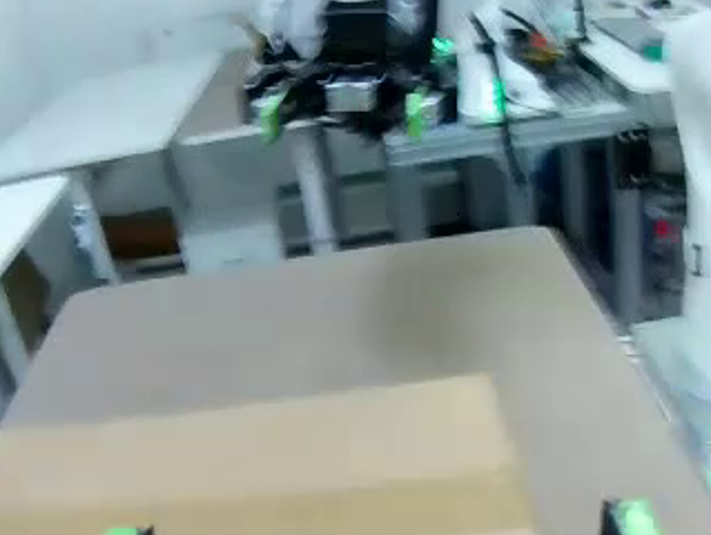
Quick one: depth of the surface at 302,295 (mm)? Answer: 862 millimetres
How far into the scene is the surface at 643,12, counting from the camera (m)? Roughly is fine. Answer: 2.43 metres
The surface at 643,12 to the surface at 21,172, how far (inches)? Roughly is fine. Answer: 76 inches
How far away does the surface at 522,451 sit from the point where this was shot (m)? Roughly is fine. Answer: 0.59 metres
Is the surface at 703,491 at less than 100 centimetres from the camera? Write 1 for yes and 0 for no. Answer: 1
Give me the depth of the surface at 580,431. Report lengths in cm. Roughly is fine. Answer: 60 centimetres
